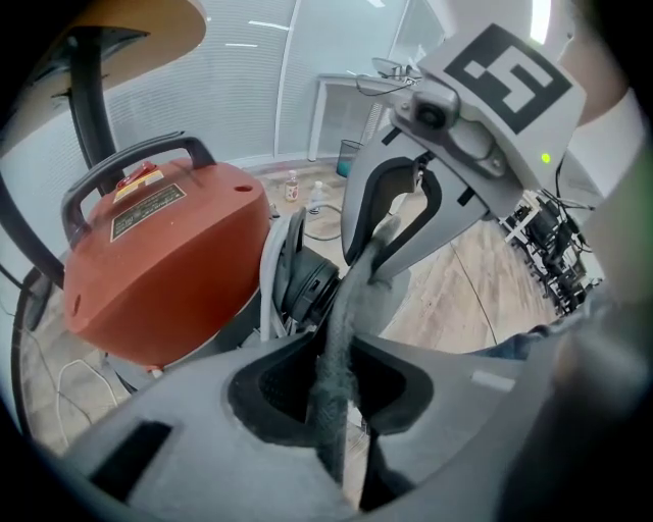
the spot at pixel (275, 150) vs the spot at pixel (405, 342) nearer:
The spot at pixel (405, 342)
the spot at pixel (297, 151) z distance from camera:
47.9 inches
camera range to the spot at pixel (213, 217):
3.1 inches
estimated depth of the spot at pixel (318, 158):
54.3 inches
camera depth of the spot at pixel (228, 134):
29.9 inches
